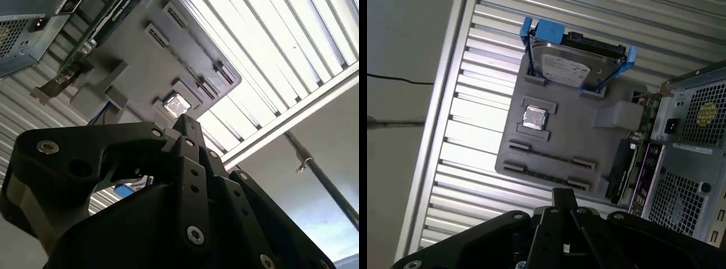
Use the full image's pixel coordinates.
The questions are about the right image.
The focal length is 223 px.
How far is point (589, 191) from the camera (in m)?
0.376
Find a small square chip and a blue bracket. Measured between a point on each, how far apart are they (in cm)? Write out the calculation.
Small square chip: at (534, 117), depth ≈ 35.6 cm
Blue bracket: at (628, 61), depth ≈ 21.2 cm
Gap across the image ≈ 10.7 cm
Depth gap = 35.6 − 21.2 = 14.4 cm
Total distance = √(gap across the image² + depth gap²) = √(10.7² + 14.4²) = 17.9 cm
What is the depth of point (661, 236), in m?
0.093
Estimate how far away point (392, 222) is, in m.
1.178
